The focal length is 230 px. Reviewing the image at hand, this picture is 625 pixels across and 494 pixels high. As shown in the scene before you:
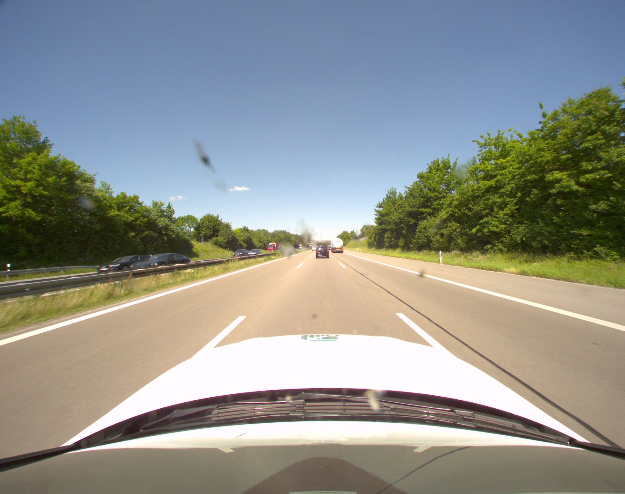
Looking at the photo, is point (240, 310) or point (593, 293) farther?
point (593, 293)

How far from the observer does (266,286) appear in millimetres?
9193

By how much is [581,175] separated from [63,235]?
4548 cm

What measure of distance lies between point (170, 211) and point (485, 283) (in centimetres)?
5179

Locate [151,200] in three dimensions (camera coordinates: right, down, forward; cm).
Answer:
(-3057, -826, 4316)

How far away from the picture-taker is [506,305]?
5.72 meters

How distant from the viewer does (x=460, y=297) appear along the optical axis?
671 cm

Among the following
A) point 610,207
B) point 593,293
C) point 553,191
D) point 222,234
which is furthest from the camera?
point 222,234

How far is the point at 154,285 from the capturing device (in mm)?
9210

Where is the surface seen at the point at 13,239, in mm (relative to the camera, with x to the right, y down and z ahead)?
(-29769, -551, 22927)

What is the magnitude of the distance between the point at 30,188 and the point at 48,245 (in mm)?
6875

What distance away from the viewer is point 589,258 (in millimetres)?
12129

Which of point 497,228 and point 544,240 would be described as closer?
point 544,240

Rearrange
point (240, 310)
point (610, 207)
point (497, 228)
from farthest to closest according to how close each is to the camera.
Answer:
point (497, 228) > point (610, 207) > point (240, 310)

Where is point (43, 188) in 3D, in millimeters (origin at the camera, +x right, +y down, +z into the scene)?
(-27333, -5613, 23353)

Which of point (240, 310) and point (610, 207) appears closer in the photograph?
point (240, 310)

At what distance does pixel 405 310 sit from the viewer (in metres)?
5.57

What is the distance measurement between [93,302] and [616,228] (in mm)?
22365

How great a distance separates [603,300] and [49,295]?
14.6 metres

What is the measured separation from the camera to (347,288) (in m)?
8.56

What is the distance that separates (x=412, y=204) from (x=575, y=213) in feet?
68.9

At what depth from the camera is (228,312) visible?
5.57 meters

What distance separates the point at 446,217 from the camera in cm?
2588
